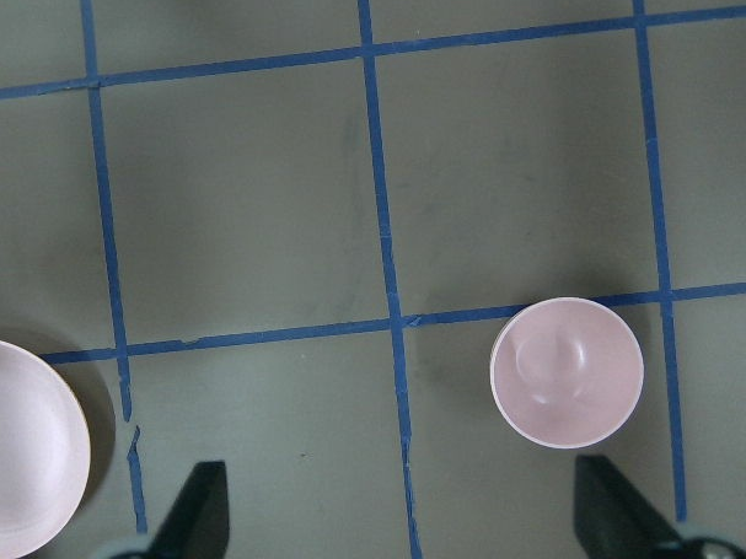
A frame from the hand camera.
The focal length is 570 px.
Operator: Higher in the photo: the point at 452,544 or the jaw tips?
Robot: The jaw tips
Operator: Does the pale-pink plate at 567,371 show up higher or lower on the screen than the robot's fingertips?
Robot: Higher
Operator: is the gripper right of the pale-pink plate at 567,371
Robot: No
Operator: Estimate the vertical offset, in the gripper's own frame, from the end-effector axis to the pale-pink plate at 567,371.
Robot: Down 0.068 m
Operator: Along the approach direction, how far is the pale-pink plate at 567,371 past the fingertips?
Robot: Roughly 0.330 m
